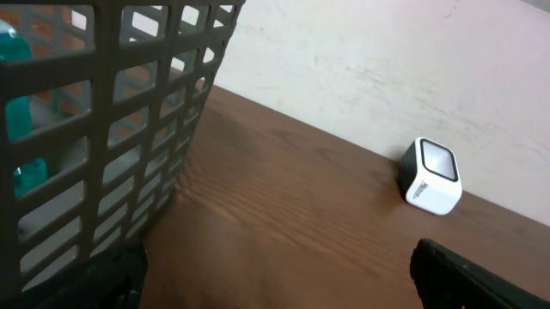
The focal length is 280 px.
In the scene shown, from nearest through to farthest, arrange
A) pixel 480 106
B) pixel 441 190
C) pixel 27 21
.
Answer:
pixel 27 21 < pixel 441 190 < pixel 480 106

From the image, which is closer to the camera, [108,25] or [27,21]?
[108,25]

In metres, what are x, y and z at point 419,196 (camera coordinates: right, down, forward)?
(0.246, 0.071, 0.478)

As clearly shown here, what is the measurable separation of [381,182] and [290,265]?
29.4 centimetres

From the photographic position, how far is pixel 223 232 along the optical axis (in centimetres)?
30.2

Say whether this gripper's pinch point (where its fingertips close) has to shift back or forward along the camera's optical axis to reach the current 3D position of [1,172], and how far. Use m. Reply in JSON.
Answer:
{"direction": "back", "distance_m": 0.017}

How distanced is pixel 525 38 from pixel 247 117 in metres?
0.505

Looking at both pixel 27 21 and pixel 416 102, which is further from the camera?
pixel 416 102

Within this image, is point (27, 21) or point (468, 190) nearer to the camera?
point (27, 21)

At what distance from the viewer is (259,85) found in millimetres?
593

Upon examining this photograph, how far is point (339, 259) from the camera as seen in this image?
32.9 cm

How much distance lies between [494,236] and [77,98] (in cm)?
67.9

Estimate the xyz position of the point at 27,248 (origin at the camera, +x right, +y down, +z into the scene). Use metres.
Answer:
(-0.094, 0.035, 0.104)

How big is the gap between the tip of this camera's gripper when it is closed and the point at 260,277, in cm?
19.9

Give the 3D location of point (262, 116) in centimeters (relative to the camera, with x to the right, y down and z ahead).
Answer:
(-2.9, -7.8, 56.3)

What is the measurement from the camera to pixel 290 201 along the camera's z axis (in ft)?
1.256

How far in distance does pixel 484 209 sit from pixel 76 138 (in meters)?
0.712

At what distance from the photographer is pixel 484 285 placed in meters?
0.062

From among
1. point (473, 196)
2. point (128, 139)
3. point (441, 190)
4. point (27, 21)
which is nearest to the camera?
point (128, 139)

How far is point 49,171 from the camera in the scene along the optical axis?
25.0cm

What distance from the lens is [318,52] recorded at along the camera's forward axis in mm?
542

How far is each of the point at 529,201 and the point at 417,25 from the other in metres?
0.474

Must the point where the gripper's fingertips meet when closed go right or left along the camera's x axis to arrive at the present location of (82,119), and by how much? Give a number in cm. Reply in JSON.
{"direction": "left", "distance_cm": 6.7}

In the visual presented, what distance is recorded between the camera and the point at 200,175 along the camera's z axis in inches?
14.21

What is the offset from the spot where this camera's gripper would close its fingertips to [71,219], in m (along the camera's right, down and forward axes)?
(-0.089, -0.005, 0.026)

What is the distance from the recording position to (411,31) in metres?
0.499

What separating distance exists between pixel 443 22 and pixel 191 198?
51.1cm
